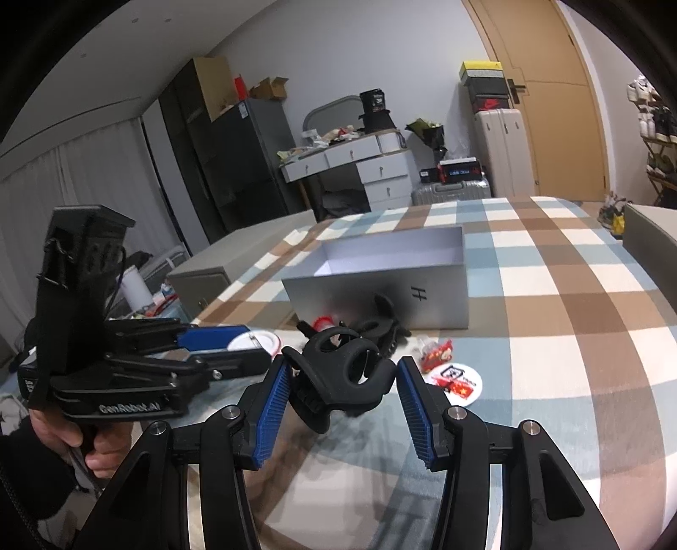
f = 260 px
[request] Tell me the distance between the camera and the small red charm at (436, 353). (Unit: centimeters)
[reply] ~18.2cm
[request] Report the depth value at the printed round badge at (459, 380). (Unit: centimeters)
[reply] ~16.3cm
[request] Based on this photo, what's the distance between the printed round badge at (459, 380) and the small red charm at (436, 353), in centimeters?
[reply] ~2.8cm
